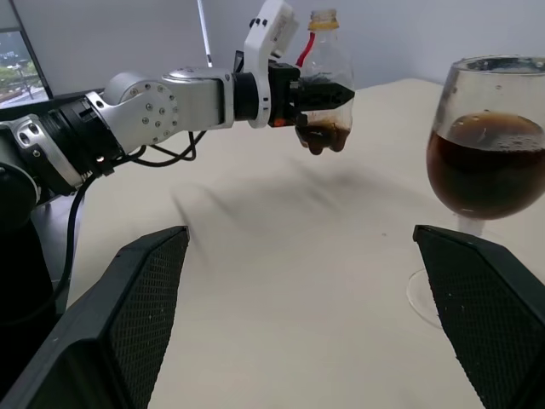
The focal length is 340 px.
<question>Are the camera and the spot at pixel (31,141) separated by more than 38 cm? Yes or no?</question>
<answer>No</answer>
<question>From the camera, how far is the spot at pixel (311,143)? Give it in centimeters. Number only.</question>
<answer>41.8</answer>
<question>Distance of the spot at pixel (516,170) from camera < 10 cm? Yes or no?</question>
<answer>No</answer>
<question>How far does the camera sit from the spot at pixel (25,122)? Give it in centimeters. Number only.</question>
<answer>27.5</answer>
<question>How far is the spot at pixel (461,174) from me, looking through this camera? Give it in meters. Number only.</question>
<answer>0.195</answer>
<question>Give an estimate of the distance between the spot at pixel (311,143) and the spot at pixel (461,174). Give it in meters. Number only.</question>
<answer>0.238</answer>
